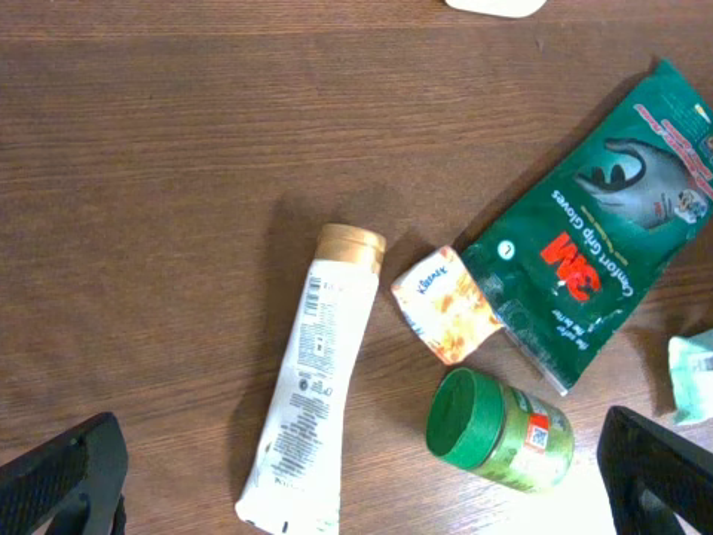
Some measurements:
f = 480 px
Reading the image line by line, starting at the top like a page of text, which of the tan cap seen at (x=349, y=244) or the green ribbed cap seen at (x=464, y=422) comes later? the green ribbed cap
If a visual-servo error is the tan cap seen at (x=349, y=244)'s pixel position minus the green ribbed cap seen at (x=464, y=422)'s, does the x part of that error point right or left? left
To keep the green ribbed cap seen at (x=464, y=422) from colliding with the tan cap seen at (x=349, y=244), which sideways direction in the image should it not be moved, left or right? left
